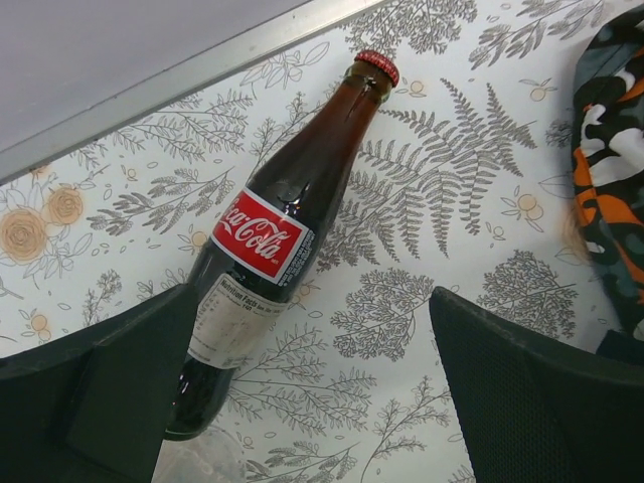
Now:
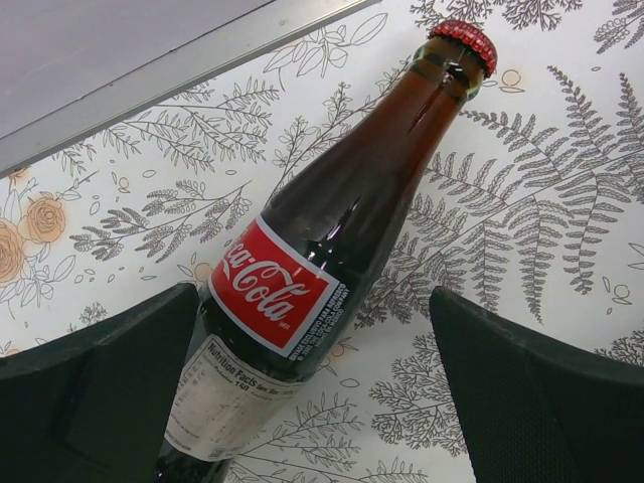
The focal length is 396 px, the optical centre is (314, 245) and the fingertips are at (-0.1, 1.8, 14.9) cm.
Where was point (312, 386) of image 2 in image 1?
[287, 319]
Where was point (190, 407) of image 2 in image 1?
[209, 327]
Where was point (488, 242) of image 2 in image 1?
[408, 202]
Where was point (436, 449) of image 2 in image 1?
[381, 357]
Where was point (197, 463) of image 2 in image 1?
[214, 371]
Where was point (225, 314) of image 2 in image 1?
[231, 258]
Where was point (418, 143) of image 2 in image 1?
[351, 134]
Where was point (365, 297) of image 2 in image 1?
[323, 247]
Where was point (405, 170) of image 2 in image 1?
[344, 153]
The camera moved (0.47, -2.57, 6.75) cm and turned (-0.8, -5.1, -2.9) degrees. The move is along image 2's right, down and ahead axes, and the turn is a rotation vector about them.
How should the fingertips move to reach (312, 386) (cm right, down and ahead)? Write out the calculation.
Same point in image 1: (287, 319)
Lens distortion: small
Without the rotation = (287, 319) rotated by (0.8, 5.1, 2.9) degrees = (319, 313)
Shift in y = 313 - 386 = -73 px
Pixels from centre = 313 - 245 = 68 px
Depth = (focal length * move down - pixels from centre * move ahead) / shift = (396 * (-2.57) - 68 * 6.75) / (-73) = (-1017.72 - 459) / (-73) = -1476.72 / (-73) = 20.2 cm
Right of the camera = (x - centre x) * depth / focal length = (312 - 314) * 20.2 / 396 = -0.1 cm
Down from the camera = (y - centre y) * depth / focal length = (386 - 245) * 20.2 / 396 = 7.2 cm
Offset = (right, down, depth) - fingertips = (-0.1, 7.2, 20.2) - (-0.1, 1.8, 14.9) = (0.0, 5.4, 5.3) cm
Between the fingers? no
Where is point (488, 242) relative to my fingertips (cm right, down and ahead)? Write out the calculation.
Same point in image 1: (408, 202)
Lens distortion: small
Without the rotation = (408, 202) rotated by (0.8, 5.1, 2.9) degrees = (449, 201)
Shift in y = 201 - 242 = -41 px
Pixels from centre = 201 - 245 = -44 px
Depth = (focal length * move down - pixels from centre * move ahead) / shift = (396 * (-2.57) - (-44) * 6.75) / (-41) = (-1017.72 - (-297)) / (-41) = -720.72 / (-41) = 17.6 cm
Right of the camera = (x - centre x) * depth / focal length = (488 - 314) * 17.6 / 396 = 7.7 cm
Down from the camera = (y - centre y) * depth / focal length = (242 - 245) * 17.6 / 396 = -0.1 cm
Offset = (right, down, depth) - fingertips = (7.7, -0.1, 17.6) - (-0.1, 1.8, 14.9) = (7.8, -1.9, 2.7) cm
Between the fingers? no
